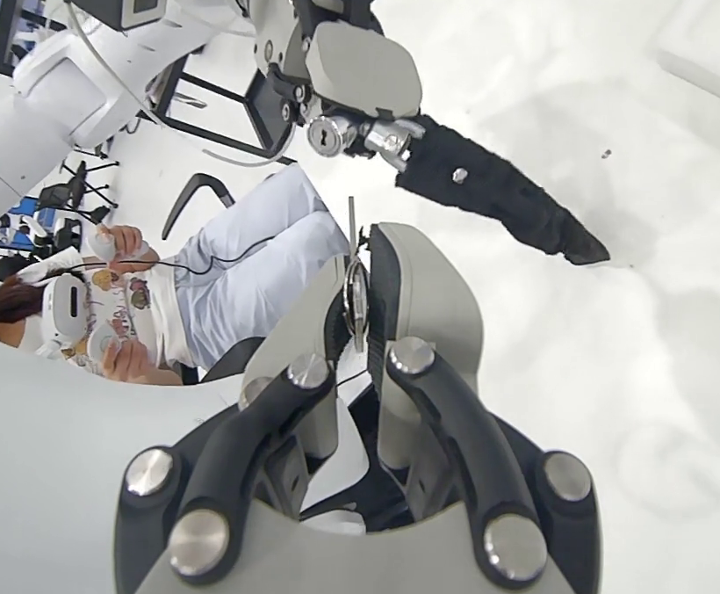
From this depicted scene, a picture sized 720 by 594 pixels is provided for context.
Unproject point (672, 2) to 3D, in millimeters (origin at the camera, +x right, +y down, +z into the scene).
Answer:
(281, -263, 320)

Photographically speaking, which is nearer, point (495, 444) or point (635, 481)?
point (495, 444)

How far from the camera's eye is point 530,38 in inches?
16.55

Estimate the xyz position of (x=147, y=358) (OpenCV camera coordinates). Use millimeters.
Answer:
(-480, 136, 962)

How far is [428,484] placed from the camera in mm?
83

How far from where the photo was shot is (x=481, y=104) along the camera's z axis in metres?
0.47

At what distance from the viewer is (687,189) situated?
319 millimetres

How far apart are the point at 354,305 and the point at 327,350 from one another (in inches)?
0.67

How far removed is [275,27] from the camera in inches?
8.57

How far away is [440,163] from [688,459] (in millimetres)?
316

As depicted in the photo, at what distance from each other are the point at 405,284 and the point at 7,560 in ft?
1.27

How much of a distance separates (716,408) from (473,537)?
1.167 ft

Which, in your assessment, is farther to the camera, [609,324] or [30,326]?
[30,326]

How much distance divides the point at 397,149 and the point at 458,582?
0.16m

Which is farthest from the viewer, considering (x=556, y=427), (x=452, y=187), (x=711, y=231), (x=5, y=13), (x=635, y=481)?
(x=5, y=13)

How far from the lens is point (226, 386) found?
0.53m

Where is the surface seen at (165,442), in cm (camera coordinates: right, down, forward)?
(-18.9, 13.9, 41.9)

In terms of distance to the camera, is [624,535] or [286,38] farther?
[624,535]

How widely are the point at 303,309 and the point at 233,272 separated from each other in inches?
34.78

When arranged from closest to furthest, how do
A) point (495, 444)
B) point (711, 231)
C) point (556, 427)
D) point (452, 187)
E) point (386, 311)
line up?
point (495, 444) → point (386, 311) → point (452, 187) → point (711, 231) → point (556, 427)

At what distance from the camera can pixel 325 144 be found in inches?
7.29

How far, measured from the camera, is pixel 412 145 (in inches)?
7.34

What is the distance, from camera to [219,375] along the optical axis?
858 mm
